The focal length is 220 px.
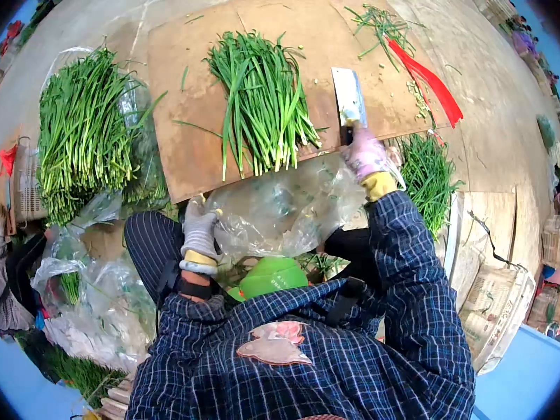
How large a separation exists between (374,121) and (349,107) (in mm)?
73

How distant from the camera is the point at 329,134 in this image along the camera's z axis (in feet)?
1.511

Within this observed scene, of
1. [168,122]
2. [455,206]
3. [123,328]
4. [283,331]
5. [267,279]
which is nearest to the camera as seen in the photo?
[283,331]

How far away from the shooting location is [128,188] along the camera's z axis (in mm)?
533

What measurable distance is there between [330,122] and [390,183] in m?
0.206

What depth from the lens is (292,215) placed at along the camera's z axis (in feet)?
2.240

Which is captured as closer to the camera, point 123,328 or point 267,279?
point 267,279

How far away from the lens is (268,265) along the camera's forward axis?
0.589m

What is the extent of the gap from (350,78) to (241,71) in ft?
0.901

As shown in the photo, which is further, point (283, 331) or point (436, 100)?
point (436, 100)

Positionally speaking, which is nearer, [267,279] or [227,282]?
[267,279]

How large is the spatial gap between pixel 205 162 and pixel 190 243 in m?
0.191

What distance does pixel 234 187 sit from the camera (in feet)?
2.034

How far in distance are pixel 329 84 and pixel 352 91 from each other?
0.061m

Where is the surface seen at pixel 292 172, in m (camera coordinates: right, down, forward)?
(0.042, -0.125, 0.702)

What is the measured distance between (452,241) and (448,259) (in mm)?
107

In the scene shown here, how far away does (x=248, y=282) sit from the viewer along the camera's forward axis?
1.901 feet

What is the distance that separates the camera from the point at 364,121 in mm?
460

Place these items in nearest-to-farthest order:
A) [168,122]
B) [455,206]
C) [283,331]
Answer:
[283,331] → [168,122] → [455,206]

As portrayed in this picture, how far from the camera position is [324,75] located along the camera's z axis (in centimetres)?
45.4

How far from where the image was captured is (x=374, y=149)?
1.218 ft

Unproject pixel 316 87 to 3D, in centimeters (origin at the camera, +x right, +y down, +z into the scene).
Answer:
(8.9, -29.7, 45.5)

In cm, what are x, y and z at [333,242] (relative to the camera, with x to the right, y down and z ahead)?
(16.5, 10.0, 64.6)
